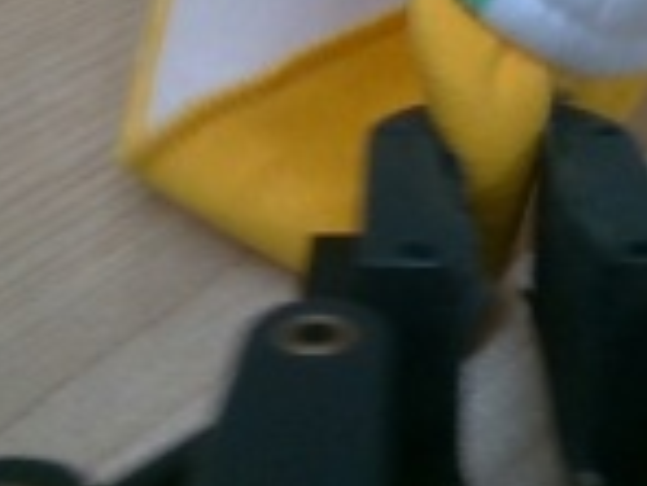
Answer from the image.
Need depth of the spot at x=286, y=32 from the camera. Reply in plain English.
In this image, the depth of the spot at x=286, y=32 is roughly 11.0 cm.
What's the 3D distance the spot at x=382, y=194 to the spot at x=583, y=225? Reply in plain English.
In the real scene, the spot at x=382, y=194 and the spot at x=583, y=225 are separated by 1.8 cm, point to point.
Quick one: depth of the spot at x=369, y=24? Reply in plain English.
The spot at x=369, y=24 appears at a camera distance of 11.0 cm.
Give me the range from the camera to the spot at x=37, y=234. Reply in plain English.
The spot at x=37, y=234 appears at a camera distance of 12.7 cm.
